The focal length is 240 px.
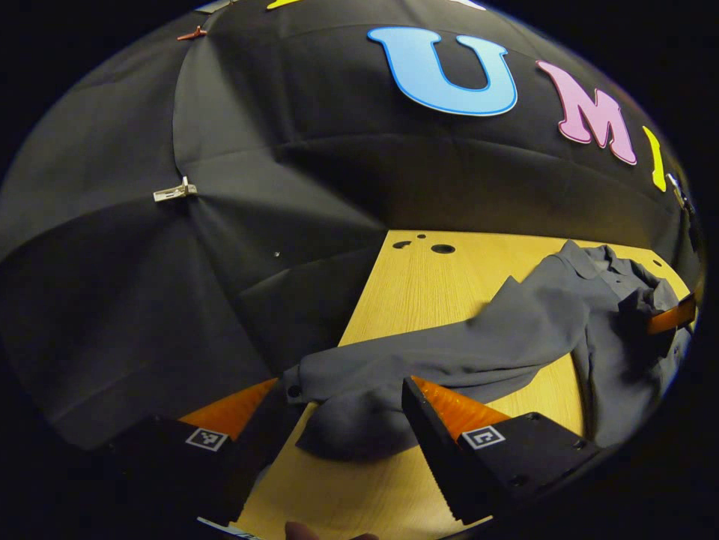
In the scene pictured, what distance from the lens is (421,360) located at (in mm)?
211

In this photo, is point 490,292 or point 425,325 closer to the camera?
point 425,325

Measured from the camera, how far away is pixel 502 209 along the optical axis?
51.9 centimetres

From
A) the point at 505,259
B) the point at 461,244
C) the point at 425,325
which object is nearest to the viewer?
the point at 425,325

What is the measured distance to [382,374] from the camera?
20.2 cm

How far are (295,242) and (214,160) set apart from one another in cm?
30.7

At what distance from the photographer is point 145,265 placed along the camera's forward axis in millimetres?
329

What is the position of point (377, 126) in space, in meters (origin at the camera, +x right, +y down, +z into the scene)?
(0.045, -0.348, 0.427)

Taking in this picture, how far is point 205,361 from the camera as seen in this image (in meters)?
0.430

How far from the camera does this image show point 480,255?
18.49 inches

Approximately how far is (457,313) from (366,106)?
1.576ft

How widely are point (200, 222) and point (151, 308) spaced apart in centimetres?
24.7

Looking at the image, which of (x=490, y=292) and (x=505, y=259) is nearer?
(x=490, y=292)

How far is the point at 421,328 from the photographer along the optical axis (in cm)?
28.6

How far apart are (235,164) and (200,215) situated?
0.511 ft

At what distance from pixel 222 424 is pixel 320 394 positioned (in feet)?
0.426

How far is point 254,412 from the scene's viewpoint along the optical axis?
0.295 ft

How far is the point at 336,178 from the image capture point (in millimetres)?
533

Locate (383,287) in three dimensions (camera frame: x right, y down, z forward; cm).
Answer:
(3.9, 3.3, 39.1)

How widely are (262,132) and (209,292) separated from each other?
0.452m

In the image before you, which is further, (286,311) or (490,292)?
(286,311)

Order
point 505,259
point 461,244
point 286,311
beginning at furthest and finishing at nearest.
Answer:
point 286,311
point 461,244
point 505,259

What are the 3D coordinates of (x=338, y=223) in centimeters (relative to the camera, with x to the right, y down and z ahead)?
(-5.1, -13.3, 58.8)
